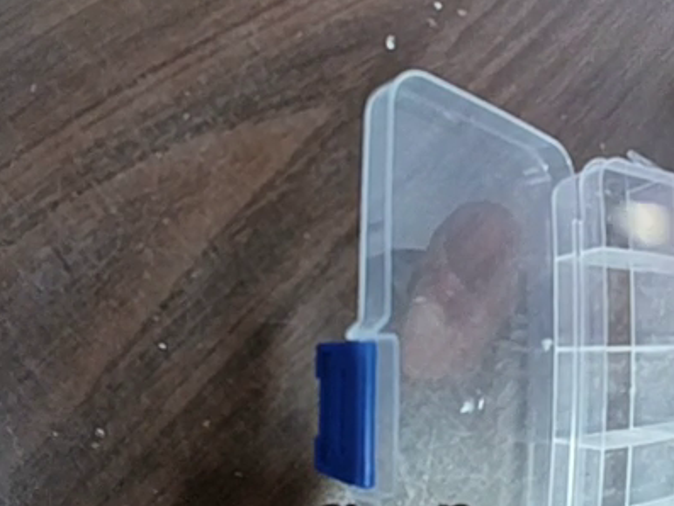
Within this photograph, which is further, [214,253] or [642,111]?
[642,111]

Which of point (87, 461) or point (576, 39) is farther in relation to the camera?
point (576, 39)

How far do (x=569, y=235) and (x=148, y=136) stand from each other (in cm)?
10.4

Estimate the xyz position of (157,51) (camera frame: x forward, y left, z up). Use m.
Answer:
(0.124, 0.043, 0.047)

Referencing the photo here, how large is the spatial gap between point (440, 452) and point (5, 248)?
0.11m

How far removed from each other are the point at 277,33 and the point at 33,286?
0.08m

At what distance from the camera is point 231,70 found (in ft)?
0.42

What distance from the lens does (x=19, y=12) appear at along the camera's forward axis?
0.12 m

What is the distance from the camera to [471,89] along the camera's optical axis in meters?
0.15

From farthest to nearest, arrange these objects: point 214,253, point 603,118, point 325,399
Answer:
point 603,118
point 214,253
point 325,399

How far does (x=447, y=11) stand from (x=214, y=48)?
0.07 meters

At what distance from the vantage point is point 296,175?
0.429 feet

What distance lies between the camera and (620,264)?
0.14 metres

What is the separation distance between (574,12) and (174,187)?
0.461 ft

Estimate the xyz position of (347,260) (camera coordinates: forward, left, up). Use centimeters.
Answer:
(13.1, -0.2, -0.2)

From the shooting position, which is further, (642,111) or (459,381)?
(642,111)

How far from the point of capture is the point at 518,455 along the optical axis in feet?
0.45

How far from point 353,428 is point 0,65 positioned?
110 mm

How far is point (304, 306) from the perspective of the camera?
0.416ft

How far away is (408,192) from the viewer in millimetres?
126

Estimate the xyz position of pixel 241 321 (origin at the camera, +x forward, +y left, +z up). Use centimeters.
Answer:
(12.2, 2.1, -1.5)

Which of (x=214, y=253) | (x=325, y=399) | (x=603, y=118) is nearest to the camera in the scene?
(x=325, y=399)

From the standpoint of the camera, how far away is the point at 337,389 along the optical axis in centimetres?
9.5
